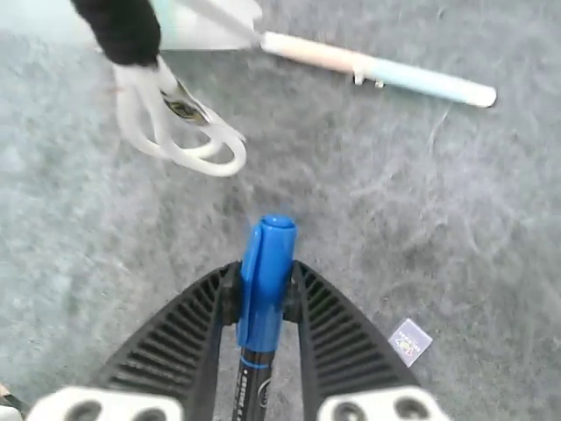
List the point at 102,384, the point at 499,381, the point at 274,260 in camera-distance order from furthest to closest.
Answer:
the point at 499,381 → the point at 274,260 → the point at 102,384

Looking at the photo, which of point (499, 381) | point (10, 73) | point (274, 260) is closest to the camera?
point (274, 260)

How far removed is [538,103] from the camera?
226 millimetres

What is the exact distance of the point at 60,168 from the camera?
0.862ft

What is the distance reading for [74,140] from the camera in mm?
266

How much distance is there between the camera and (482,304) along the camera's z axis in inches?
8.18

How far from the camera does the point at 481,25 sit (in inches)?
9.49

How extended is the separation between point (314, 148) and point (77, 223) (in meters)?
0.156

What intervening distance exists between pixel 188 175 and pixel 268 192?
53 millimetres

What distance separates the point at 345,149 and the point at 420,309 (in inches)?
3.89

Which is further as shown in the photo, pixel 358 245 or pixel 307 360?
pixel 358 245

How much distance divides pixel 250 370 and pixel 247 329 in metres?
0.014

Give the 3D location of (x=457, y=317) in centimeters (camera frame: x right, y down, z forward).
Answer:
(8.8, 5.6, 20.8)

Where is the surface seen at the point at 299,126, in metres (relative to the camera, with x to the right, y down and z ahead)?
(0.007, -0.052, 0.242)

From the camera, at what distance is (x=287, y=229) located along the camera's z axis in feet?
0.404

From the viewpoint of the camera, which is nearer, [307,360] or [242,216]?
[307,360]

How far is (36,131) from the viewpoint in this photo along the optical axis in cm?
27.5

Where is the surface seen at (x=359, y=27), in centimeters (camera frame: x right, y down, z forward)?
(4.5, -11.6, 25.2)

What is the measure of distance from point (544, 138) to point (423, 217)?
0.080 metres

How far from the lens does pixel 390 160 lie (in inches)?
9.04

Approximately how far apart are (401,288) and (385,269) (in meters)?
0.013

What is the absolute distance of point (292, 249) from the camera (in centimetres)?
12.6

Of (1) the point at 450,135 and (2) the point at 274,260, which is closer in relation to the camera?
(2) the point at 274,260
